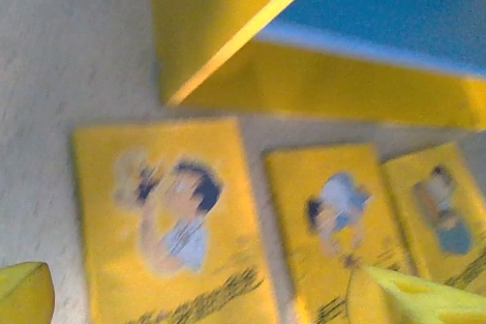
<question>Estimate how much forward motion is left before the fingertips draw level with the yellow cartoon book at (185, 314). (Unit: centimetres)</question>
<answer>Approximately 13.9 centimetres.</answer>
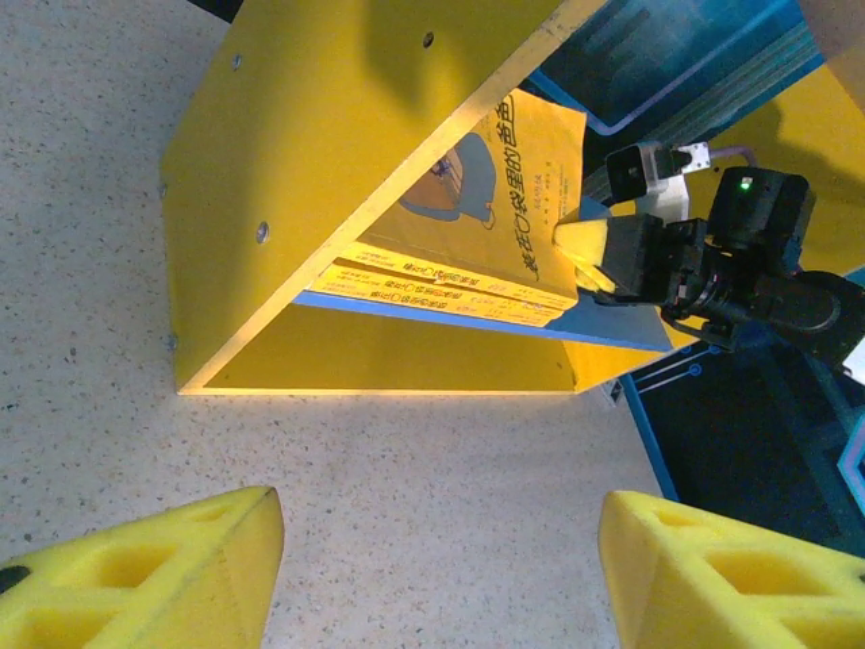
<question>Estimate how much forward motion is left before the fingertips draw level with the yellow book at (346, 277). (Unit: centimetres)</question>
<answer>Approximately 17.8 centimetres.</answer>
